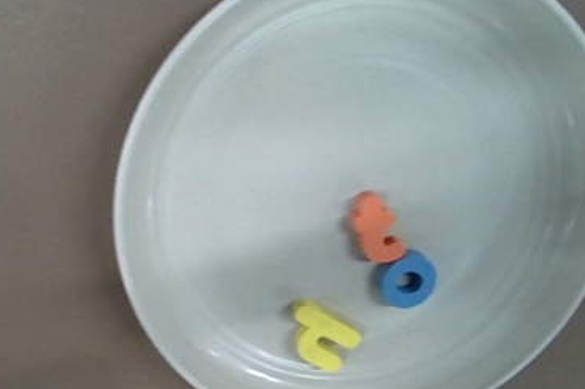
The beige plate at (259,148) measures 19.6 centimeters across.
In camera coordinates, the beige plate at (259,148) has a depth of 24.6 centimeters.
